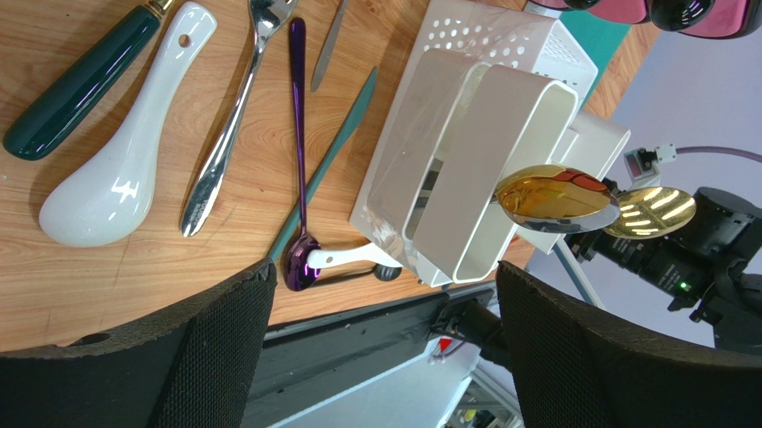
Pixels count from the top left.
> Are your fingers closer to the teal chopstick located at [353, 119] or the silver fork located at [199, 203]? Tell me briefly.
It's the silver fork that's closer.
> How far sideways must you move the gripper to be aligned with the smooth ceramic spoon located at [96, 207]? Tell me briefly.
Probably 14.0 centimeters to the left.
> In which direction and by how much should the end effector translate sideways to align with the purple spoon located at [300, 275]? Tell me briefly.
I'd say 7.3 centimeters to the left.
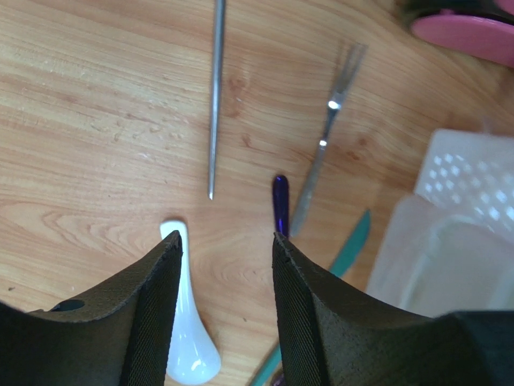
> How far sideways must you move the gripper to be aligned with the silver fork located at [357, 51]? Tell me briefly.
Probably 8.1 centimeters to the right.
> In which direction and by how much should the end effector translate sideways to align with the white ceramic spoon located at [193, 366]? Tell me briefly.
I'd say 2.5 centimeters to the left.
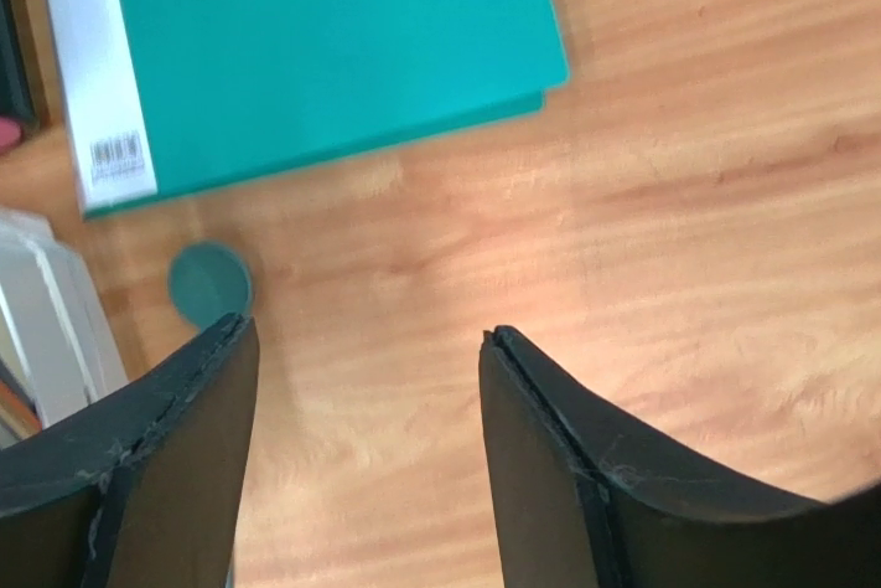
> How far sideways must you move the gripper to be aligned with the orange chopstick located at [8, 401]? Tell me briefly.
Probably 10.7 centimeters to the left.
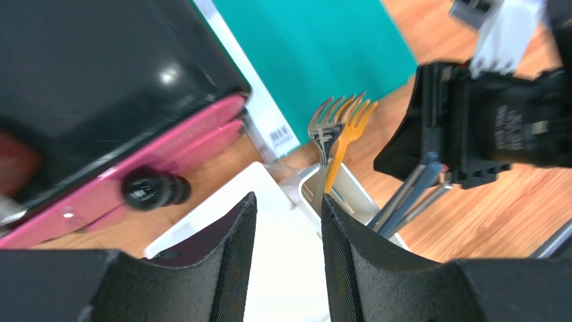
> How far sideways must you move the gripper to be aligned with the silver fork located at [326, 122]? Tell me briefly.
Probably 2.5 centimeters to the right.
